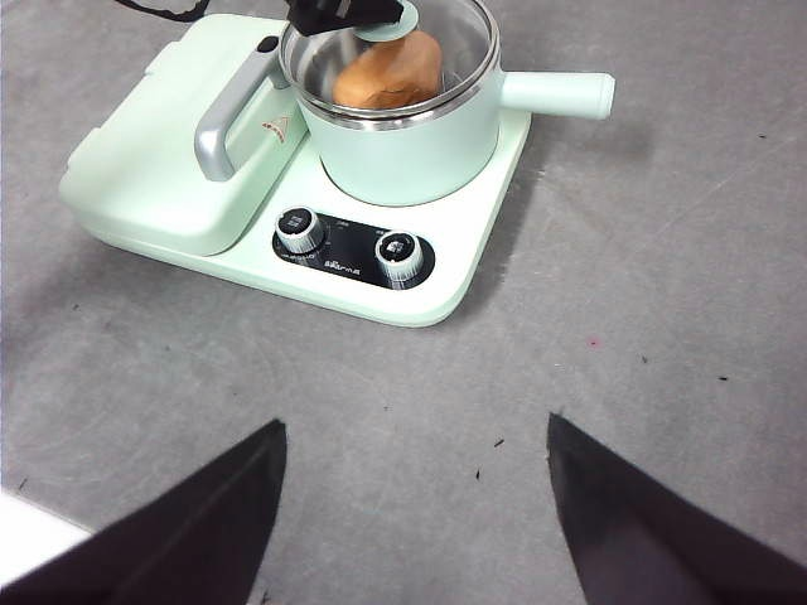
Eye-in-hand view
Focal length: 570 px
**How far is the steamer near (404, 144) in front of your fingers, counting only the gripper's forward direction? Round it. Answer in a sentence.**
For the fingertips to be even with the steamer near (404, 144), the arm must advance 0.30 m.

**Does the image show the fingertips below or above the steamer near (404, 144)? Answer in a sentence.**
The fingertips appear below the steamer near (404, 144) in the image.

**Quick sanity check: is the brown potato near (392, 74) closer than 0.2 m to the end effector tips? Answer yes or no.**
No

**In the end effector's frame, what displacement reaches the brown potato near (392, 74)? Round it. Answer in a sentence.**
The fingertips will meet the brown potato near (392, 74) after a gripper-frame move of 0.02 m to the left, 0.08 m up and 0.34 m forward.

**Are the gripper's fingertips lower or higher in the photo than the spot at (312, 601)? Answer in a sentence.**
In the photo, the gripper's fingertips appear higher than the spot at (312, 601).

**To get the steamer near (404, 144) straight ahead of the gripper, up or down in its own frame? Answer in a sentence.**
In the gripper's own frame, the vertical direction toward the steamer near (404, 144) is up.

